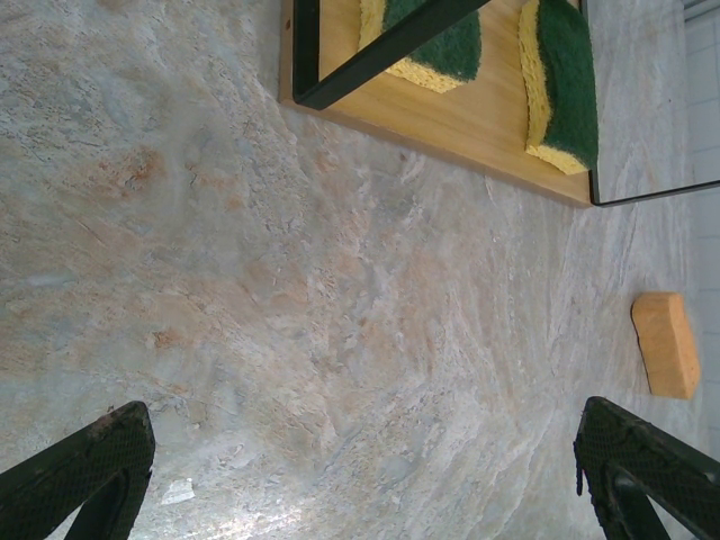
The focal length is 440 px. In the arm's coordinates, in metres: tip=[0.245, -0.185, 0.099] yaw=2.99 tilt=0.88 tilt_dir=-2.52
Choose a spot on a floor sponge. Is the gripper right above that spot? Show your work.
Floor sponge: pixel (664, 343)
Spot straight below the gripper: (202, 378)
Gap right in the image ≈ 0.442 m
Gap up in the image ≈ -0.007 m, after correcting for the viewing angle (in raw pixels, the point is above the landing spot)
Image right, in the arm's axes = (cos(yaw), sin(yaw)) = (cos(2.99), sin(2.99)) = (-0.989, 0.151)
Image up, in the arm's axes = (-sin(yaw), cos(yaw)) = (-0.151, -0.989)
Move = gap right × image right + gap up × image up = 0.442 × (-0.989, 0.151) + (-0.007) × (-0.151, -0.989) = (-0.436, 0.074) m
Target = tip + move = (0.245, -0.185) + (-0.436, 0.074) = (-0.191, -0.111) m
Length of the move = √((-0.436)² + 0.074²) = 0.442 m
Lined up (within 0.02 m)? 0.442 ≥ 0.02, so no
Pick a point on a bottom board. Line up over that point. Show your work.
Bottom board: pixel (473, 118)
Spot straight below the gripper: (202, 378)
Gap right in the image ≈ 0.155 m
Gap up in the image ≈ 0.141 m
Image right, in the arm's axes = (cos(yaw), sin(yaw)) = (cos(2.99), sin(2.99)) = (-0.989, 0.151)
Image up, in the arm's axes = (-sin(yaw), cos(yaw)) = (-0.151, -0.989)
Move = gap right × image right + gap up × image up = 0.155 × (-0.989, 0.151) + 0.141 × (-0.151, -0.989) = (-0.175, -0.116) m
Target = tip + move = (0.245, -0.185) + (-0.175, -0.116) = (0.070, -0.301) m
Length of the move = √((-0.175)² + (-0.116)²) = 0.210 m
Lined up already (within 0.02 m)? 0.210 ≥ 0.02, so no
